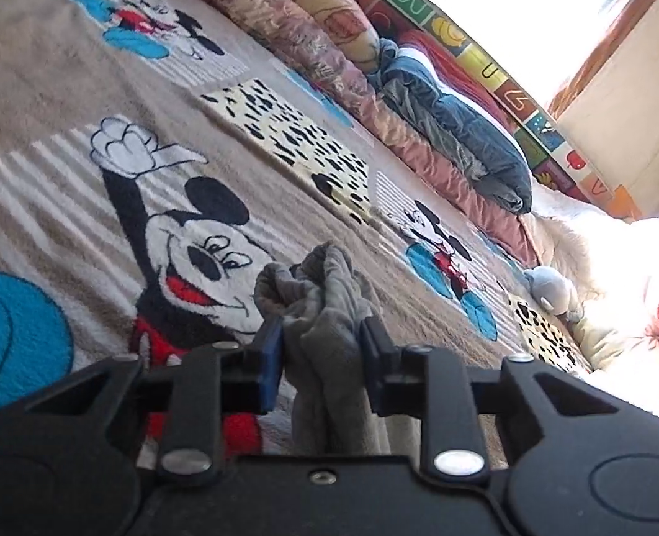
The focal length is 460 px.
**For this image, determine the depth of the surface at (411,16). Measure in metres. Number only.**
1.40

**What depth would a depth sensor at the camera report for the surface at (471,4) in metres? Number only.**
1.40

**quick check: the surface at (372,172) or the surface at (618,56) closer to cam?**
surface at (372,172)

